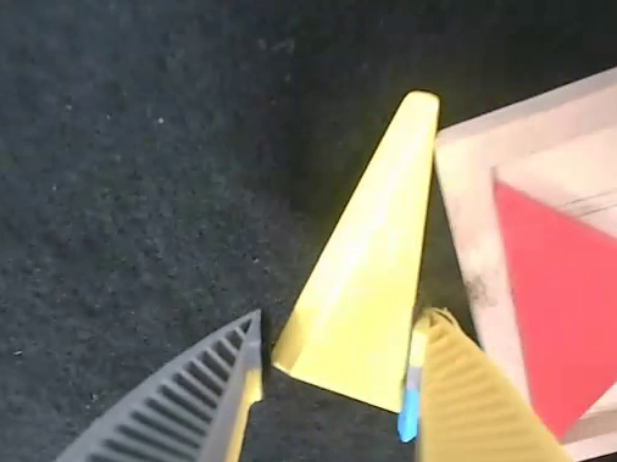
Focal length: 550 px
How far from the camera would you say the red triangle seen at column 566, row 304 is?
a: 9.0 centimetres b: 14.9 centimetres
b

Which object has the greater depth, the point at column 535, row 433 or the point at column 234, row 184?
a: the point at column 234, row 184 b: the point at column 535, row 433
a

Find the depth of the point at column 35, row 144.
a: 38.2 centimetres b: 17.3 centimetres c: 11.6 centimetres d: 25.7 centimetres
c

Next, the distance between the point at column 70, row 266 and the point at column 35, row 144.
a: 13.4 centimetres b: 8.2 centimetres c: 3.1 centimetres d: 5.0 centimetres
c

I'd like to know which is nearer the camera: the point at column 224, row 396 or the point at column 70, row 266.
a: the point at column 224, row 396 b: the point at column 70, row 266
a

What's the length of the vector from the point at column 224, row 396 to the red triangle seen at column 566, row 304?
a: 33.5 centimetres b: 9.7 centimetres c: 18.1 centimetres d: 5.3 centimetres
b

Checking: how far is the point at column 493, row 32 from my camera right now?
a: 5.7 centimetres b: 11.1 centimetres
b

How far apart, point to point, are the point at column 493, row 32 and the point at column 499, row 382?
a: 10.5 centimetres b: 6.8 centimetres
b

